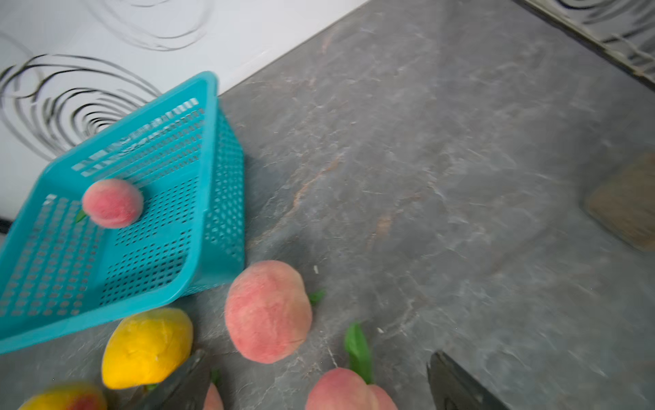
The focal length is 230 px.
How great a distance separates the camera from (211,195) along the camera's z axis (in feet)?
0.67

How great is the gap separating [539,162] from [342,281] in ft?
0.69

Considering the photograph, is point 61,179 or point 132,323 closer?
point 132,323

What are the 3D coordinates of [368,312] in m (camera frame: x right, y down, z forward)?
(0.045, 0.094, 0.213)

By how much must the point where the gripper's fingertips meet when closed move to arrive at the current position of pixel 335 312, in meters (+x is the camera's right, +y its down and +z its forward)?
(0.009, 0.048, 0.129)

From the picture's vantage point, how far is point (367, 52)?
354 millimetres

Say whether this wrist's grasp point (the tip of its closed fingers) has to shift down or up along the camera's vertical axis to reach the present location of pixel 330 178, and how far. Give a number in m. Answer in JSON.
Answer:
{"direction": "up", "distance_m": 0.082}

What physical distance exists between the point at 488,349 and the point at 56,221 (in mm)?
577

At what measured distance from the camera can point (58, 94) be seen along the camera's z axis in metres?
0.44

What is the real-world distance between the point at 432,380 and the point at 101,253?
1.677ft

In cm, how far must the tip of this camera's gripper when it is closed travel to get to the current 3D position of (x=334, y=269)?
14.8

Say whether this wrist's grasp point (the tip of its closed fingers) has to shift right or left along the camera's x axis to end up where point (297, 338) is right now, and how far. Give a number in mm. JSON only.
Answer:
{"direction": "left", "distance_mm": 24}

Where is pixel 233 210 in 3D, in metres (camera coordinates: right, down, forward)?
(-0.105, 0.008, 0.276)

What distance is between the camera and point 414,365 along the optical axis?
0.19 m

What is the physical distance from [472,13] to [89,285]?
674 millimetres

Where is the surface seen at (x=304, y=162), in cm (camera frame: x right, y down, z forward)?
(-2.3, -5.3, 31.5)

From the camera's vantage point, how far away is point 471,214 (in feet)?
0.70

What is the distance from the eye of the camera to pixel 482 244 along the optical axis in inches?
7.95

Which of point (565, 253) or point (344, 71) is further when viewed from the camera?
point (344, 71)

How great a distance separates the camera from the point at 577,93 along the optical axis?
0.724 ft

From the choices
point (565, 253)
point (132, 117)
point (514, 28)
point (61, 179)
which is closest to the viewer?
point (565, 253)

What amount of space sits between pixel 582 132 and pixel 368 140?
0.20m

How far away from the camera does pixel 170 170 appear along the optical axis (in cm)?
38.8

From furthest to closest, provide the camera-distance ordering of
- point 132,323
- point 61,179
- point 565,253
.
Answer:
point 61,179 > point 132,323 > point 565,253

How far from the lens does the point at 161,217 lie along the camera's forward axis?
0.38 metres

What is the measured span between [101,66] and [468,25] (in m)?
0.61

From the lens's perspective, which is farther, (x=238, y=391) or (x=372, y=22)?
(x=372, y=22)
